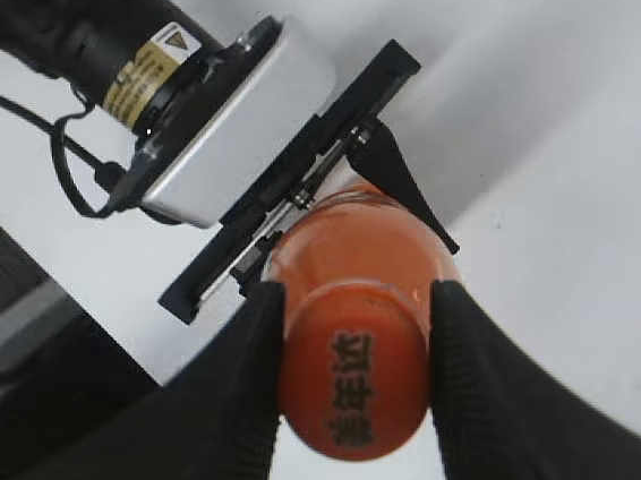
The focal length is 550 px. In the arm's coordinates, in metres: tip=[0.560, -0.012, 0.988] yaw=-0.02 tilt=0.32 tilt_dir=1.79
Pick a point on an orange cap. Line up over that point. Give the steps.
Orange cap: pixel (353, 378)
Where the gripper would land: (359, 325)
Error right in the image ≈ 0.000 m
Error up in the image ≈ -0.004 m
Image right, in the arm's axes = (cos(yaw), sin(yaw)) = (cos(-0.02), sin(-0.02)) = (1.000, -0.020)
Image up, in the arm's axes = (-sin(yaw), cos(yaw)) = (0.020, 1.000)
Move = error right · image right + error up · image up = 0.000 · (1.000, -0.020) + (-0.004) · (0.020, 1.000) = (0.000, -0.004) m
New position = tip + move = (0.560, -0.012) + (0.000, -0.004) = (0.560, -0.016) m
Distance to move = √(0.000² + (-0.004)²) = 0.004 m
Lined up before moving (within 0.02 m)? 0.004 < 0.02, so yes
